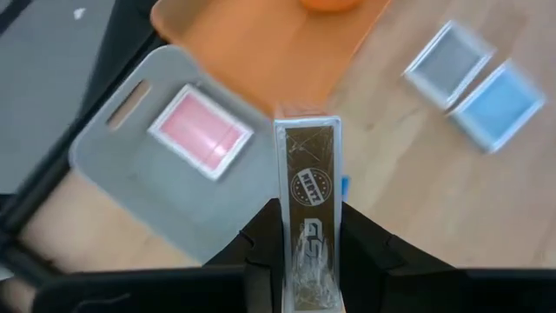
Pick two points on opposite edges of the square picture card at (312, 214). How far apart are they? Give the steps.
Actual span ≈ 1.7 cm
Endpoints: (282, 215), (341, 214)
Apparent span = √((341 − 282)² + (215 − 214)²) = 59 px
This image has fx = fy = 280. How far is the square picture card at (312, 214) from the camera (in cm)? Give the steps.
Depth = focal length × actual span / apparent span = 280 × 1.7 / 59 = 8.1 cm
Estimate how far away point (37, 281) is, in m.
0.271
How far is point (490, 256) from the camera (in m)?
0.313
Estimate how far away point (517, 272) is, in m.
0.034
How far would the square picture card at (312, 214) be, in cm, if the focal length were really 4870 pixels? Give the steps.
Depth = focal length × actual span / apparent span = 4870 × 1.7 / 59 = 140.3 cm
